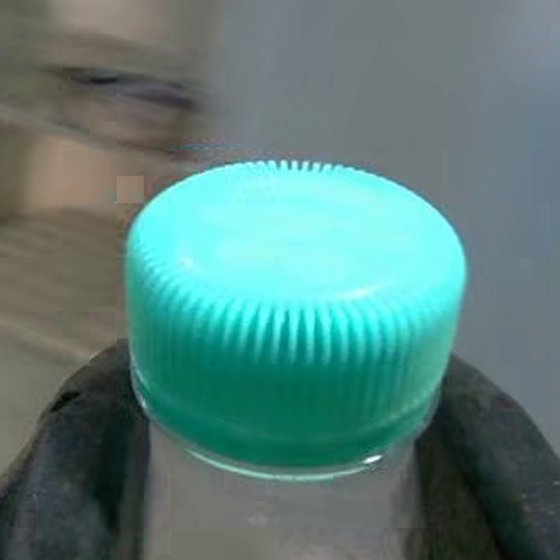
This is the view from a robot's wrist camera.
width of the teal ribbed cap near x=295, y=288 in scene: 3.2 centimeters.
